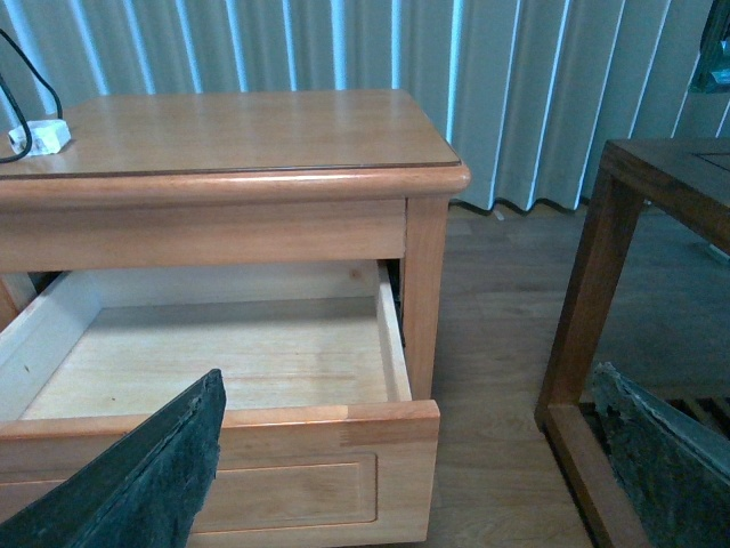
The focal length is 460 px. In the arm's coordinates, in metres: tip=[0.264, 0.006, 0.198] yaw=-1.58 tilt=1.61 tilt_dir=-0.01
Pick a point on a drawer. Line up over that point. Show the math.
Drawer: pixel (327, 444)
Spot straight below the gripper: below the picture
Offset right in the picture ≈ -0.037 m
Offset up in the picture ≈ 0.123 m
Picture right, in the arm's axes = (cos(yaw), sin(yaw)) = (cos(-1.58), sin(-1.58)) = (-0.009, -1.000)
Picture up, in the arm's axes = (-sin(yaw), cos(yaw)) = (1.000, -0.009)
Move = offset right · picture right + offset up · picture up = -0.037 · (-0.009, -1.000) + 0.123 · (1.000, -0.009) = (0.123, 0.036) m
Goal = tip + move = (0.264, 0.006) + (0.123, 0.036) = (0.387, 0.042) m
Distance to move = √(0.123² + 0.036²) = 0.128 m
Lined up to begin with (within 0.02 m)? 0.128 ≥ 0.02, so no
